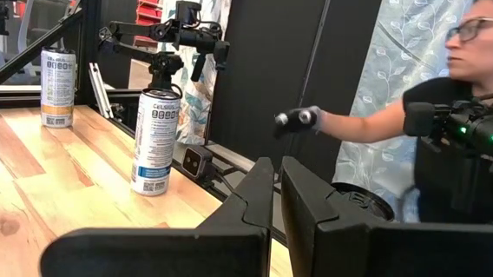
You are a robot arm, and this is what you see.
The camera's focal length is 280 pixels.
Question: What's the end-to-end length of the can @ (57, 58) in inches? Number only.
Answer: 6.2

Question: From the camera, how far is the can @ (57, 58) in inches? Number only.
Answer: 21.1

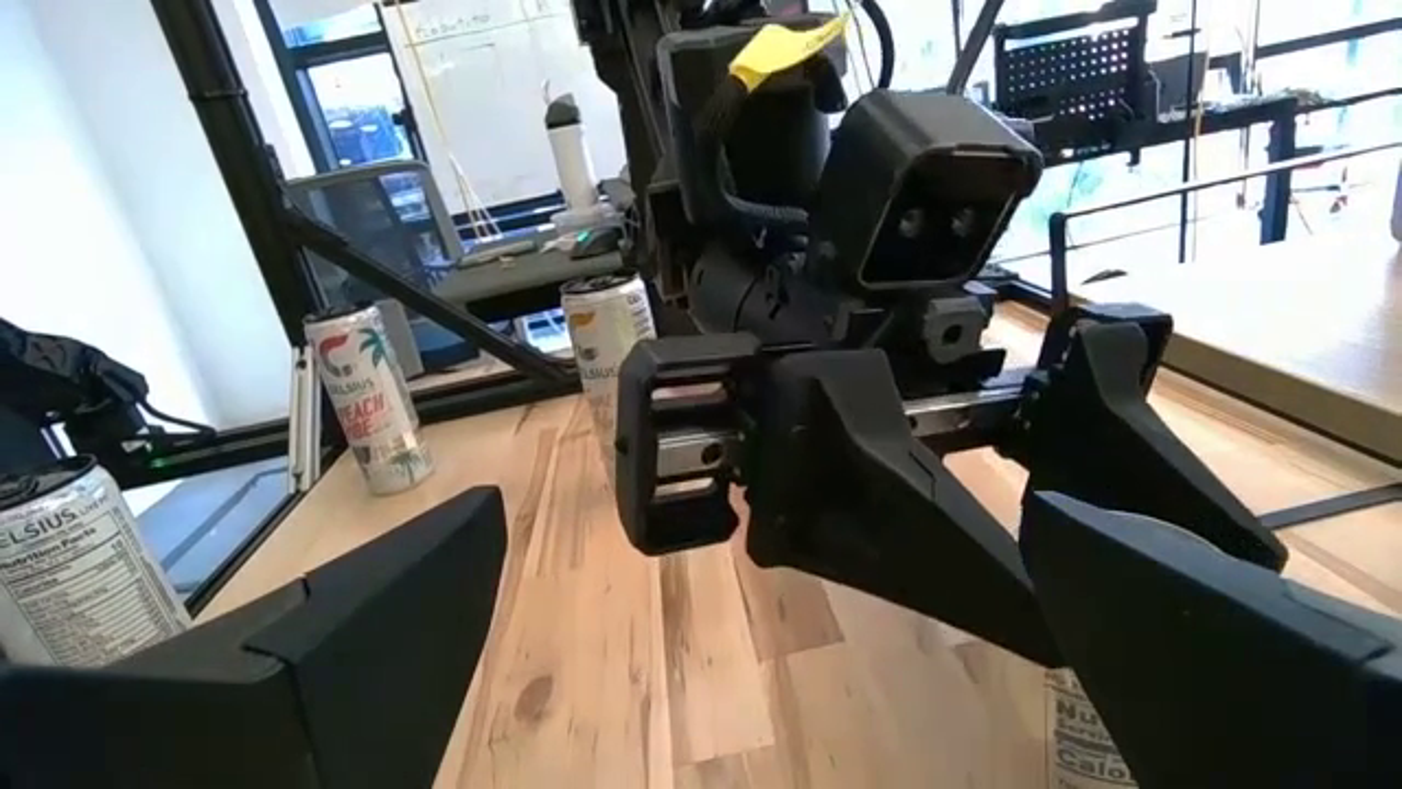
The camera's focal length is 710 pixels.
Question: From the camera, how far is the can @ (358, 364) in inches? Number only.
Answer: 22.2

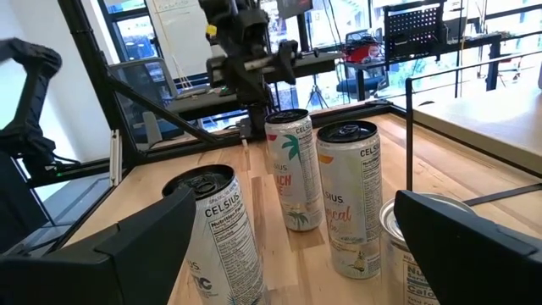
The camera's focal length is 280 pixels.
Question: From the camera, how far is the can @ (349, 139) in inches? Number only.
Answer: 9.1

